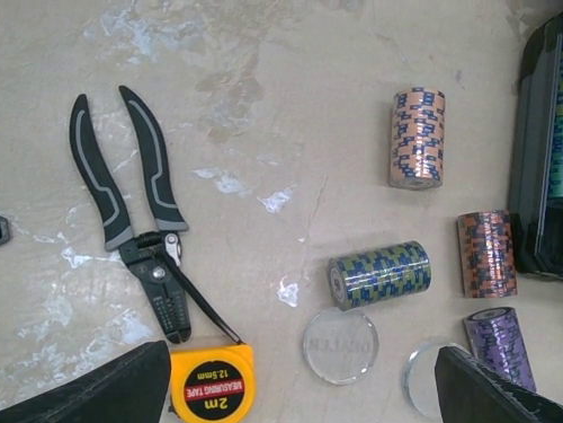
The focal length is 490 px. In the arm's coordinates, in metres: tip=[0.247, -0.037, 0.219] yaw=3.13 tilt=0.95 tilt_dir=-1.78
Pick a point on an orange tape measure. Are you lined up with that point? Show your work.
Orange tape measure: pixel (214, 387)
Spot straight below the gripper: (235, 329)
Gap right in the picture ≈ -0.015 m
Gap up in the picture ≈ -0.038 m
Picture right, in the arm's axes = (cos(yaw), sin(yaw)) = (cos(3.13), sin(3.13)) = (-1.000, 0.012)
Picture up, in the arm's axes = (-sin(yaw), cos(yaw)) = (-0.012, -1.000)
Move = gap right * picture right + gap up * picture up = -0.015 * (-1.000, 0.012) + (-0.038) * (-0.012, -1.000) = (0.015, 0.038) m
Goal = tip + move = (0.247, -0.037) + (0.015, 0.038) = (0.262, 0.001) m
Distance to move = sqrt(0.015^2 + 0.038^2) = 0.041 m
Lined up (within 0.02 m)? 0.041 >= 0.02, so no
